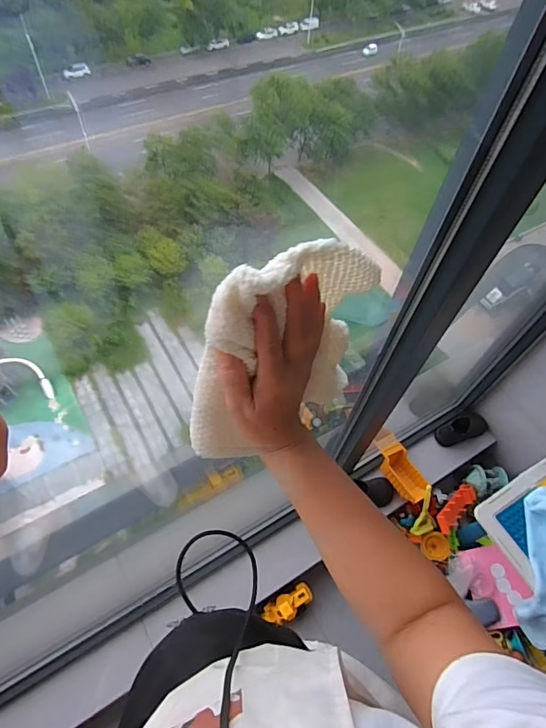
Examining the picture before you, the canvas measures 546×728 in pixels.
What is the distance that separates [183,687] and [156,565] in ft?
3.13

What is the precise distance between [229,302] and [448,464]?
4.403ft

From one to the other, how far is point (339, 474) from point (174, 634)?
27.3 cm

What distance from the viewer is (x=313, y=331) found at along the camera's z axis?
1.273 feet

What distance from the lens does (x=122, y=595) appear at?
1.23 meters

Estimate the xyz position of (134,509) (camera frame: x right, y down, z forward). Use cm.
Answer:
(-41.6, 43.6, 131.8)

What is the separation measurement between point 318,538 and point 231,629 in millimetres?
156

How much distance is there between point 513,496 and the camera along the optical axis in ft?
3.66

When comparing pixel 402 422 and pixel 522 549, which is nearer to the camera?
pixel 522 549

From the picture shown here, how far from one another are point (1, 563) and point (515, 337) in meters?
1.58

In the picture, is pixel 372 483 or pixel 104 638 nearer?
pixel 104 638

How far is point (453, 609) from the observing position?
35.3cm

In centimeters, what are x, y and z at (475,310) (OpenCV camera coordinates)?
(62.8, -16.6, 136.3)

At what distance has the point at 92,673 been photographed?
1.13 m

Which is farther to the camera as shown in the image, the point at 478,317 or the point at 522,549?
the point at 478,317

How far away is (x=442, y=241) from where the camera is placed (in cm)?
48.9

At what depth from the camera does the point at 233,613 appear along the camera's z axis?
1.609 ft

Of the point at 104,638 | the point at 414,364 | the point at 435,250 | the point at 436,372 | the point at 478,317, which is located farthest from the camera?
the point at 436,372

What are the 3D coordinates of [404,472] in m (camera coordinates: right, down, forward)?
(0.412, 0.339, 1.377)

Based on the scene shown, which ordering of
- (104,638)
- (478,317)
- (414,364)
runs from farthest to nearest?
(478,317), (104,638), (414,364)

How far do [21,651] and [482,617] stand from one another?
121.4cm

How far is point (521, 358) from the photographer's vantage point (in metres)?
1.26

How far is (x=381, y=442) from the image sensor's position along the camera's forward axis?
4.442 ft
